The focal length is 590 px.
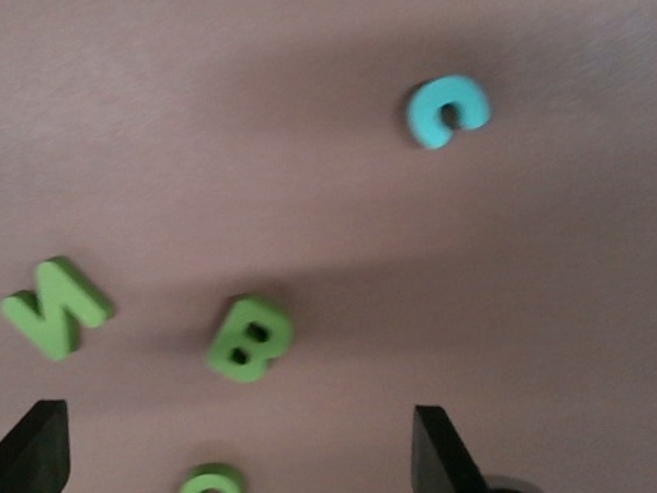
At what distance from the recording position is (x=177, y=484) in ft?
0.80

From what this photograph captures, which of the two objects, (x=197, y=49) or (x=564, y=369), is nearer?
(x=197, y=49)

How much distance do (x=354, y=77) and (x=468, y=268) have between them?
83 mm

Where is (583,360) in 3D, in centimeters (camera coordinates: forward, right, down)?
(23.8, 9.8, 4.4)

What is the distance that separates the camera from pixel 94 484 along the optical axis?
9.48 inches

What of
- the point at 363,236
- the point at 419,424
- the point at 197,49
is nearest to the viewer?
the point at 419,424

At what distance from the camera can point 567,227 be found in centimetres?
22.4

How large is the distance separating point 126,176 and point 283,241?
0.206 feet

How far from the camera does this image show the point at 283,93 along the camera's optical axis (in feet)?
0.67

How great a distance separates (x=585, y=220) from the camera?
0.22m

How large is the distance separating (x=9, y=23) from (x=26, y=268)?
0.09 metres

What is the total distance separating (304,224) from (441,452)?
10.8 cm

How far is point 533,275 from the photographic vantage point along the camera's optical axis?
0.749 ft

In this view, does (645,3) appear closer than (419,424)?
No

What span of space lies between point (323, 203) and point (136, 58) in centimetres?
8.5

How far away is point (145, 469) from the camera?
24.0cm

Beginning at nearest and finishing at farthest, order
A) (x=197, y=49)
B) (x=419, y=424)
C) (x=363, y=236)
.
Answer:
1. (x=419, y=424)
2. (x=197, y=49)
3. (x=363, y=236)

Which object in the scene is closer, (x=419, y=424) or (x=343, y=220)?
(x=419, y=424)

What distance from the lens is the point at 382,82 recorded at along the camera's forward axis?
0.21 meters

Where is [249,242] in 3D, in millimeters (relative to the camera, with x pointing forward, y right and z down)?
(219, -30, -2)

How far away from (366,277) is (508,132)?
0.241 ft

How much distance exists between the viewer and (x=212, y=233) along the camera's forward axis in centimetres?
21.7

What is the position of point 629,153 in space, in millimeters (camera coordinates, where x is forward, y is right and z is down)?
(218, 108, -34)
